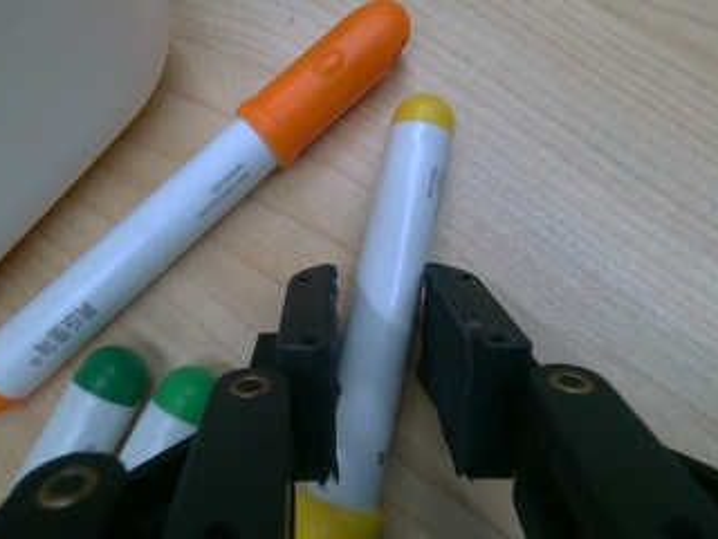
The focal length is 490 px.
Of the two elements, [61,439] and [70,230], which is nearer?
[61,439]

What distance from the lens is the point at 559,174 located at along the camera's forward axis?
0.119 m

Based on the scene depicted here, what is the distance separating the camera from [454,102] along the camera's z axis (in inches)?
4.89

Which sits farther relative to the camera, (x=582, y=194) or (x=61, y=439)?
(x=582, y=194)

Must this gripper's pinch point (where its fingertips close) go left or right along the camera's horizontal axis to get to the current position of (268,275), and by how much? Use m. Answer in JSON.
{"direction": "left", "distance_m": 0.026}

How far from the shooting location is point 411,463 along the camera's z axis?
10.5 cm

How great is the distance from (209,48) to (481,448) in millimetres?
119

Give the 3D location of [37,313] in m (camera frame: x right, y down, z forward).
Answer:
(-0.071, 0.010, 0.104)

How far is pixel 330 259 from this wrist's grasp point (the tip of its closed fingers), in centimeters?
1.4

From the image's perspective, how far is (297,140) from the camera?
0.114 metres

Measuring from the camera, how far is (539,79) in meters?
0.125

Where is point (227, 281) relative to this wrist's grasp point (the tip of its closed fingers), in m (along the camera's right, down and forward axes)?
(-0.035, -0.004, 0.003)

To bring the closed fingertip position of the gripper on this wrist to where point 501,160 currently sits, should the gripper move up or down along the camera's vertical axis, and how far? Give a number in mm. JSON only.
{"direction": "up", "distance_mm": 33}

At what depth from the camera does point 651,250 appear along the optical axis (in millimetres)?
114

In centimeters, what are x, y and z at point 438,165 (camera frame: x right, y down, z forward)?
(1.8, -2.4, 11.3)

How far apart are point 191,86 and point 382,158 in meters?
0.056

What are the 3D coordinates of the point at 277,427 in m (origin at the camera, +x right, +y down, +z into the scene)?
(-0.010, 0.019, 0.059)

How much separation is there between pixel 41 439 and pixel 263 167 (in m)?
0.075

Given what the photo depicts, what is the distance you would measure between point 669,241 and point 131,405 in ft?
0.417

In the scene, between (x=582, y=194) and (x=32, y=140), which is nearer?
(x=32, y=140)

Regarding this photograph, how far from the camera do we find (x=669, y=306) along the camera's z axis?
11.1 centimetres

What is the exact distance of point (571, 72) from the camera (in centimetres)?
12.5

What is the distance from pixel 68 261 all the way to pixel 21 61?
0.050 meters

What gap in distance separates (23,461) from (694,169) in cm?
17.1

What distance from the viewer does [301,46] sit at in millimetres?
129
